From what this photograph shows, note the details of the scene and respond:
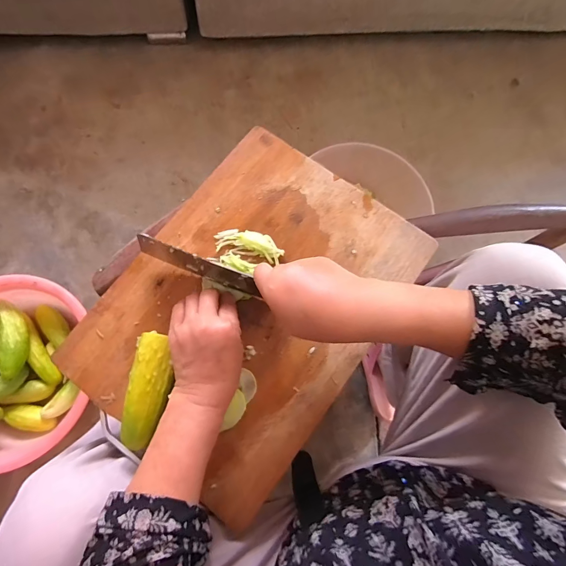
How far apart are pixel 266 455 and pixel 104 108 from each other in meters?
0.99

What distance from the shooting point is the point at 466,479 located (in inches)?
14.13

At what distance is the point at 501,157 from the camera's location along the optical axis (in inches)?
38.58

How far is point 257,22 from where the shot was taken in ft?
2.83

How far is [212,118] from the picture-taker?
0.91 meters

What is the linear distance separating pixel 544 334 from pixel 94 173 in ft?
3.17

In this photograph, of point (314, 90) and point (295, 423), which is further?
point (314, 90)

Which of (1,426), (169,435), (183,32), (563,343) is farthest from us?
(183,32)

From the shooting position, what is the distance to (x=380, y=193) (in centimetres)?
85.2

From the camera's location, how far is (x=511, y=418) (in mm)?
353

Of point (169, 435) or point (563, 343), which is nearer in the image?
point (563, 343)

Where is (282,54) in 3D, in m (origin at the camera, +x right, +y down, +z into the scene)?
(-0.007, -0.671, 0.965)

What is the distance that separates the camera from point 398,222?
1.417 feet

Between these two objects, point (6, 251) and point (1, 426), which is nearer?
point (1, 426)

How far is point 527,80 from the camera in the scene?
3.271ft

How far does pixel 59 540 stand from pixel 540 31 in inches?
58.76

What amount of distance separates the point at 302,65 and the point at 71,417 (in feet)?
3.48

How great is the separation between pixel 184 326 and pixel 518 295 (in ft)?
0.93

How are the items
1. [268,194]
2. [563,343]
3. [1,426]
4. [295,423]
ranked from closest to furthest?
[563,343] → [295,423] → [268,194] → [1,426]

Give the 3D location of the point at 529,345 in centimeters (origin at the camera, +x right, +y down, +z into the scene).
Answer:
(17.5, 4.4, 25.6)

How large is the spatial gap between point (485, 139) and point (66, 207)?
1170mm

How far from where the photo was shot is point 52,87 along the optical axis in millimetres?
886

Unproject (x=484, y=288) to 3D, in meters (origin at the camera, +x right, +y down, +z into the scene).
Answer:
(0.160, 0.004, 0.283)
